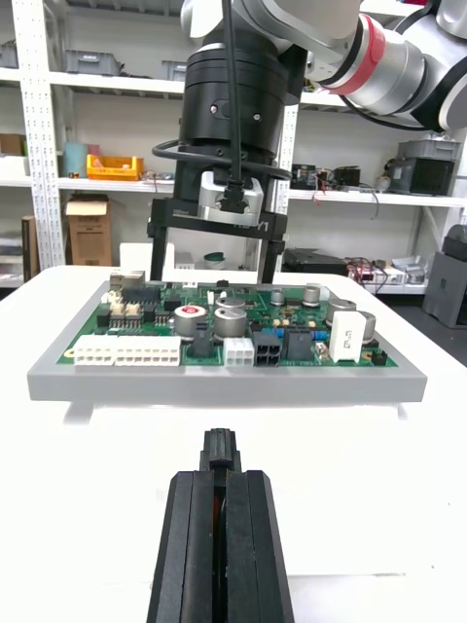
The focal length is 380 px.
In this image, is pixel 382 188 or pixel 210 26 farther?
pixel 382 188

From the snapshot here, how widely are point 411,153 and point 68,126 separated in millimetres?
2258

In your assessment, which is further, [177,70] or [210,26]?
[177,70]

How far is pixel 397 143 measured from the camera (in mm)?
2754

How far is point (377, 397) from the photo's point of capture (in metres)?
0.196

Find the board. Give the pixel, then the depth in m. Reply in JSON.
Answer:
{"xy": [234, 342], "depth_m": 0.209}

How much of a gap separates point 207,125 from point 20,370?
0.344 meters

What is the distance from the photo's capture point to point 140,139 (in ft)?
8.270

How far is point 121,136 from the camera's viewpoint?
2504 millimetres

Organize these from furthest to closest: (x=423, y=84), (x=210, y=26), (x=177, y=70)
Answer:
(x=177, y=70) → (x=423, y=84) → (x=210, y=26)

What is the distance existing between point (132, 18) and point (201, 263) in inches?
61.47

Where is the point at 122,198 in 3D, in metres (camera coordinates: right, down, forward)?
(-0.727, -0.754, 2.561)

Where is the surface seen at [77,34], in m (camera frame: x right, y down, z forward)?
(-0.919, -1.660, 2.269)

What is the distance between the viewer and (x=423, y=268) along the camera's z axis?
8.982ft

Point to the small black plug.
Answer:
[220, 446]

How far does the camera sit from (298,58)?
329mm

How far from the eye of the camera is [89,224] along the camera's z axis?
235.1 centimetres

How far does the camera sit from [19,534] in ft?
0.798

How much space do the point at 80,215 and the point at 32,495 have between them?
230.3 cm
